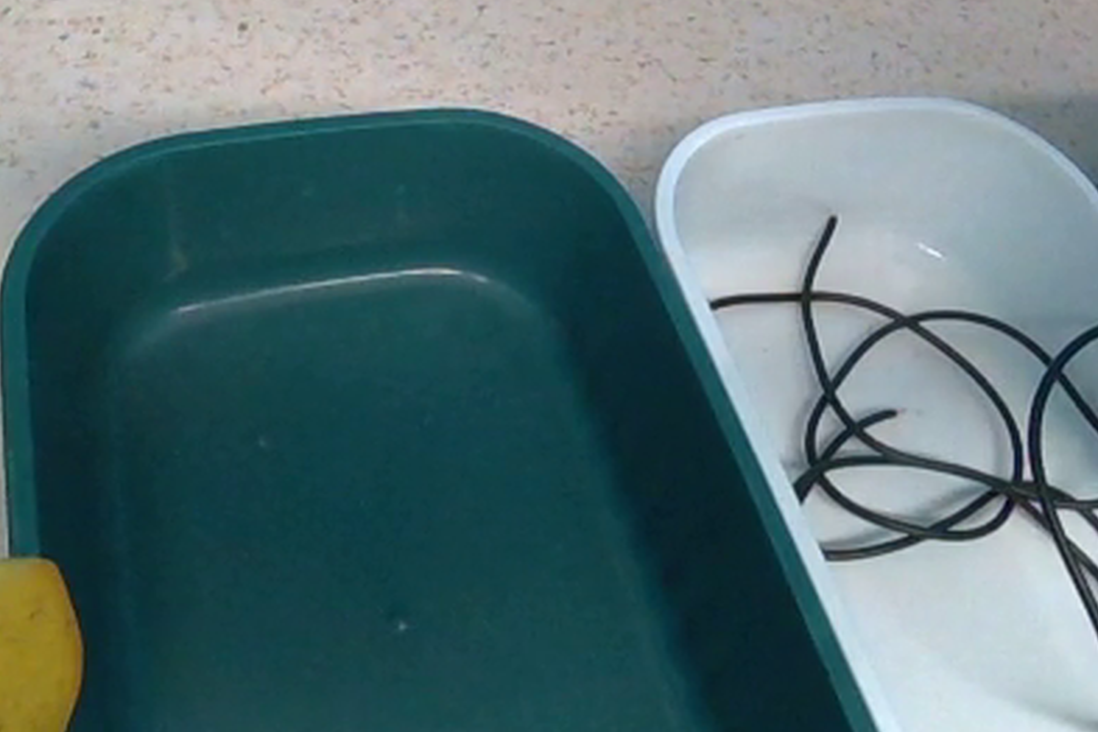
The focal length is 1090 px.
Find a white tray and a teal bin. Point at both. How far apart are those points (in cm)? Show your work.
White tray: pixel (965, 213), depth ≈ 39.9 cm
Teal bin: pixel (381, 465), depth ≈ 31.1 cm
Gap in the image plane ≈ 21.0 cm
Depth gap = 39.9 - 31.1 = 8.8 cm
Straight-line distance = sqrt(gap in the image plane^2 + depth gap^2) = sqrt(21.0^2 + 8.8^2) = 22.8 cm
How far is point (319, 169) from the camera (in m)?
0.309
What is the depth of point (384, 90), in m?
0.406
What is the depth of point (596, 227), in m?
0.319
